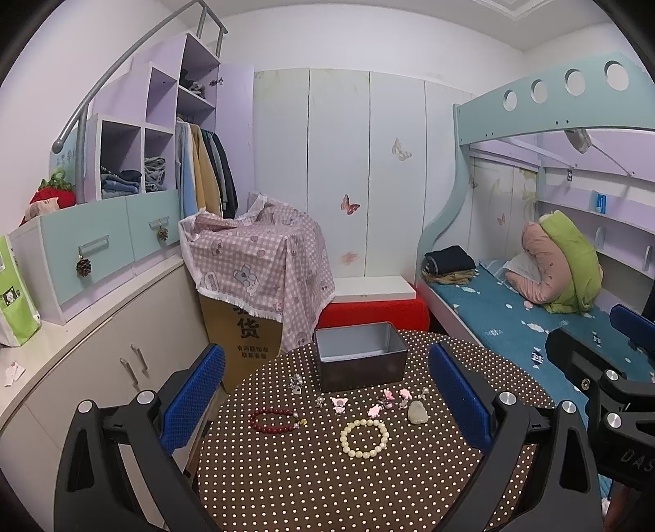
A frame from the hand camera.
the grey metal tin at column 360, row 360 distance from lens: 14.5 in.
the bunk bed at column 532, row 327 distance from lens: 37.3 in.
closest between the small silver trinket at column 296, row 384 and the round polka-dot table at column 311, row 483: The round polka-dot table.
the point at column 164, row 222 depth value: 35.2 in.
range to the red bench at column 373, row 313: 58.3 in.
the point at column 377, row 132 observed depth: 57.7 in.
